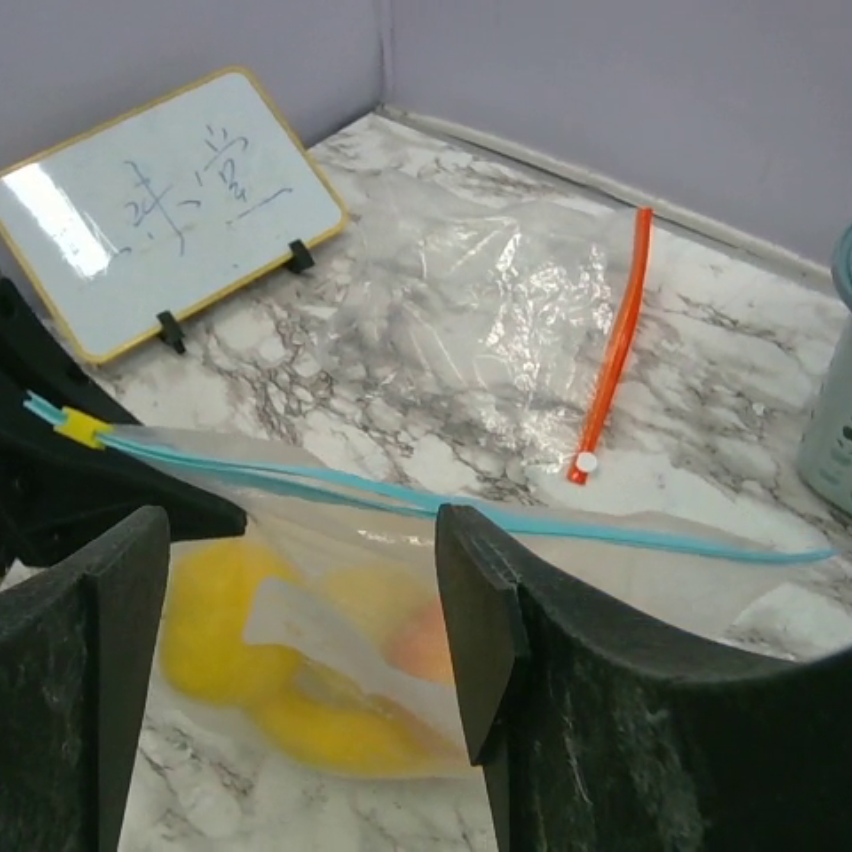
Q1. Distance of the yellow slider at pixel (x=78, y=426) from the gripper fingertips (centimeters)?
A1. 11.8 centimeters.

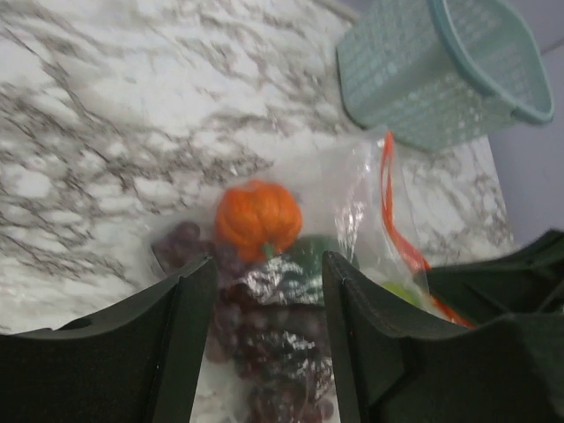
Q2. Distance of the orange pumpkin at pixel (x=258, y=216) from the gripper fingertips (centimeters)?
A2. 12.6 centimeters.

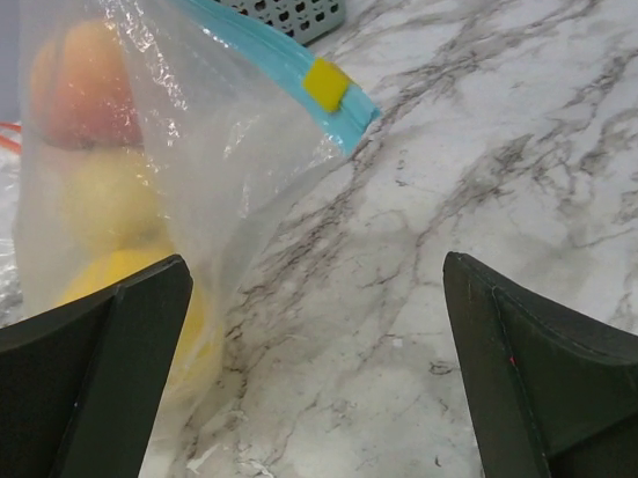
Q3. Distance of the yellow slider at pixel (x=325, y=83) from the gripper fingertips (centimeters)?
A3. 5.8 centimeters.

